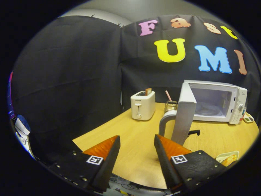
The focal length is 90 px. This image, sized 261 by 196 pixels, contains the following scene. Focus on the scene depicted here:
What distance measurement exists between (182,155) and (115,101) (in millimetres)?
966

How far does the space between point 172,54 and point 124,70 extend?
1.898ft

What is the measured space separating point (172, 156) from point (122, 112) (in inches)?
41.15

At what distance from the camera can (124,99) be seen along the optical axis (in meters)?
1.11

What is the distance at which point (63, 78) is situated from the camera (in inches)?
21.40

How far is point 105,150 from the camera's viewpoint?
0.09 metres

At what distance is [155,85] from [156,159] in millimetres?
763

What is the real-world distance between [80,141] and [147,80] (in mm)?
830

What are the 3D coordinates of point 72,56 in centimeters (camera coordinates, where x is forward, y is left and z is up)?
(55.7, 50.3, 40.7)

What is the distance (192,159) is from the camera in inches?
1.88

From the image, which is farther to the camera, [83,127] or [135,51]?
[135,51]

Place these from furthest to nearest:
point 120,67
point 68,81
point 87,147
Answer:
1. point 120,67
2. point 68,81
3. point 87,147

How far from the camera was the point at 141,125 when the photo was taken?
46.8 centimetres

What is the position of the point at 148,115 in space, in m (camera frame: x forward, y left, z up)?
(0.511, -0.108, -0.117)

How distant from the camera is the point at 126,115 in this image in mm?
624

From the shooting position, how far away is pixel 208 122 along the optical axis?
0.34 meters

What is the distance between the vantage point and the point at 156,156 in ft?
0.75

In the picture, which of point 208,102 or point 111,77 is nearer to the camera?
point 208,102

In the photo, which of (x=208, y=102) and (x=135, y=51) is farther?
(x=135, y=51)

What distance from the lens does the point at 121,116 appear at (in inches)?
24.20

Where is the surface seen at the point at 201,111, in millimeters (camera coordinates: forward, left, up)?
(394, -413, -86)

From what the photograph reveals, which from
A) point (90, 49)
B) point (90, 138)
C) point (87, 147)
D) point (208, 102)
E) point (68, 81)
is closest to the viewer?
point (87, 147)

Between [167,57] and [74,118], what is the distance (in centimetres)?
105.9
